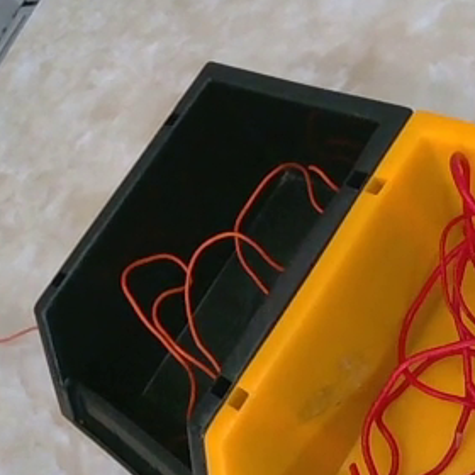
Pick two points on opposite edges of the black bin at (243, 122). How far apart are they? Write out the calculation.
Physical size ≈ 18.1 cm
Edges: (112, 455), (281, 80)
Size in pixels = √((281 − 112)² + (455 − 80)²) = 411 px
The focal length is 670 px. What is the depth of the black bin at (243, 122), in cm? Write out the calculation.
Distance from the camera = focal length × physical size / size in pixels = 670 × 18.1 / 411 = 29.5 cm
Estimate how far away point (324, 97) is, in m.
0.275
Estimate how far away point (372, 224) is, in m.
0.236
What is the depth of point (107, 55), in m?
0.517
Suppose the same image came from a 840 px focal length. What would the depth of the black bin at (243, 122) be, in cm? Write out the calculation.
Distance from the camera = focal length × physical size / size in pixels = 840 × 18.1 / 411 = 37.0 cm
